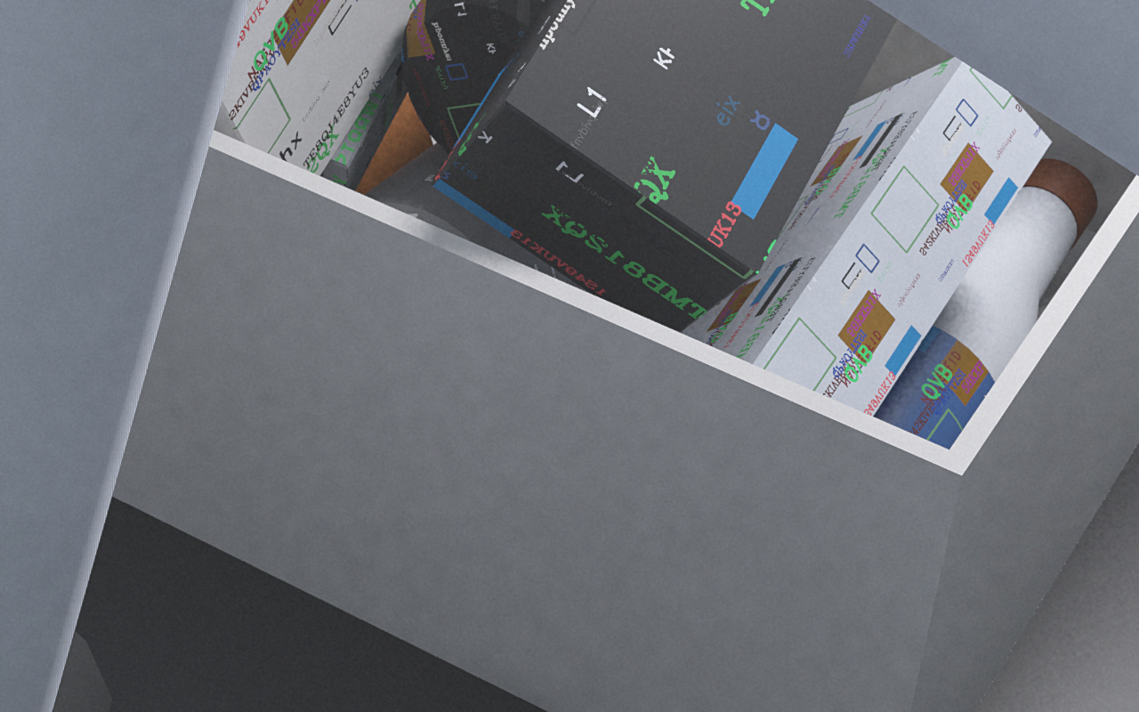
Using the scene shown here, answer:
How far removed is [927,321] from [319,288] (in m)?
0.18

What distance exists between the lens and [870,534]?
72.3 cm

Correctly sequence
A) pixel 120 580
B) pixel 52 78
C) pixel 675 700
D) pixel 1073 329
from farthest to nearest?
1. pixel 120 580
2. pixel 675 700
3. pixel 1073 329
4. pixel 52 78

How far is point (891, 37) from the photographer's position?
1.01 m

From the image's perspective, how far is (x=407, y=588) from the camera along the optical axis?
84.7 cm

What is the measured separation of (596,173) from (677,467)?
0.08 meters

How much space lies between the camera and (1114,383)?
84.7 cm

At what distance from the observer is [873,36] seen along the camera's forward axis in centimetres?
77.7

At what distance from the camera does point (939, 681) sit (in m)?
0.78

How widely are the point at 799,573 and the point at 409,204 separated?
0.18 metres

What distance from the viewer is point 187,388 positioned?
84.3 cm

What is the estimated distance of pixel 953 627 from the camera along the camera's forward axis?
2.513 ft

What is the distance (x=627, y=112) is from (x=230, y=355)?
154 mm

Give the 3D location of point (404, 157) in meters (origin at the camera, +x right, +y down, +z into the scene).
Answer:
(-0.056, -0.067, 0.944)

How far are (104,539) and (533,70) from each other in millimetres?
246

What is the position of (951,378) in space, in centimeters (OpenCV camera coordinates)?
(12.0, 0.7, 87.5)

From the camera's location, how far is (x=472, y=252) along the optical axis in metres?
0.74

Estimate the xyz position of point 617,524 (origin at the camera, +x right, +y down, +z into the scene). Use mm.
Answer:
(13, 47, 775)

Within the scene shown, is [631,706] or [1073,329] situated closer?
[1073,329]

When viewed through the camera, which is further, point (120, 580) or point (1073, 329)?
point (120, 580)

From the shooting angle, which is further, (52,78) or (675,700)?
(675,700)

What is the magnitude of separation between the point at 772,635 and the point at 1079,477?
0.14 meters

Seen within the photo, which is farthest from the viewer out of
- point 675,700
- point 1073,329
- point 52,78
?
point 675,700
